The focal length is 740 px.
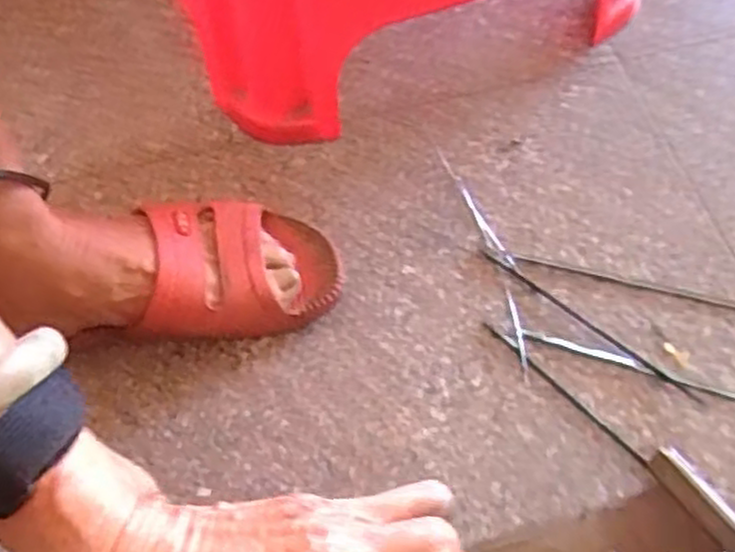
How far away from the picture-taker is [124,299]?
437mm

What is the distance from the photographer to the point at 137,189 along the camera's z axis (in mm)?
555

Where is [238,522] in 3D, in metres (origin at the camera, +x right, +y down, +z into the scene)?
(-0.046, 0.087, 0.263)

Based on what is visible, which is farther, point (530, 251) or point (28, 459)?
point (530, 251)

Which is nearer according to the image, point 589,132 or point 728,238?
point 728,238

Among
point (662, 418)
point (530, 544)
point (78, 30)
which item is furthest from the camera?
point (78, 30)

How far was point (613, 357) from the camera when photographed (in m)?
0.468

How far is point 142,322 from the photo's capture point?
17.70 inches

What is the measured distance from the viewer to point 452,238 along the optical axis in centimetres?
51.6

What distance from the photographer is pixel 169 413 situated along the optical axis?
1.496 feet

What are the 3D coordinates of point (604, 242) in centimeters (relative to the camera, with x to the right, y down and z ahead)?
(16.3, -2.3, 51.3)

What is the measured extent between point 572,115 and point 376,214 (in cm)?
17.6

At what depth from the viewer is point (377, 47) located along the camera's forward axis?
0.618 m

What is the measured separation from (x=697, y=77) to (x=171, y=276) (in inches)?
17.11

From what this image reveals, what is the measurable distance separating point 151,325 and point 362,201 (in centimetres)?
17.4

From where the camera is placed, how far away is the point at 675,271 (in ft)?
1.635

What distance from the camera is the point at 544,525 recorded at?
1.353 feet

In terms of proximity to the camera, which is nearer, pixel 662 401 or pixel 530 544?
pixel 530 544

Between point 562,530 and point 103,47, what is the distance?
20.46 inches

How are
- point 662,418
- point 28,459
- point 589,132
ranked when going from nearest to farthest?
point 28,459
point 662,418
point 589,132

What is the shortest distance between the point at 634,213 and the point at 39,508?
42.7 centimetres

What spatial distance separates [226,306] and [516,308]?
0.186 meters

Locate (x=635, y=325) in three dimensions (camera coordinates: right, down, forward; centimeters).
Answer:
(17.2, 3.2, 47.9)
